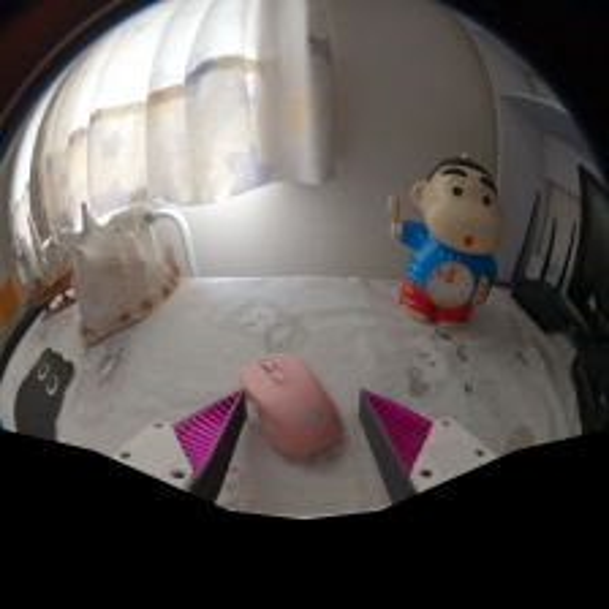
How far is pixel <289, 218> from me, looking through this camera?
Answer:
22.9 inches
How far is pixel <504, 297> from me, looking through this camera?
Answer:
13.9 inches
How far is pixel <251, 488> from me, looking through this camera?
Answer:
5.4 inches
How far is pixel <180, 292> from me, looking through this camera?
Answer:
13.8 inches
How far is pixel <159, 390> from me, looking through this camera?
Answer:
8.0 inches
How far is pixel <205, 186> from me, looking through this camera?
Answer:
14.9 inches
I need to know: is pixel <180, 232> over 8.6 inches from the camera? Return a boolean.
Answer:
true
Checking: how far is pixel <159, 390> from pixel <205, 186>?
Answer:
14.1 inches
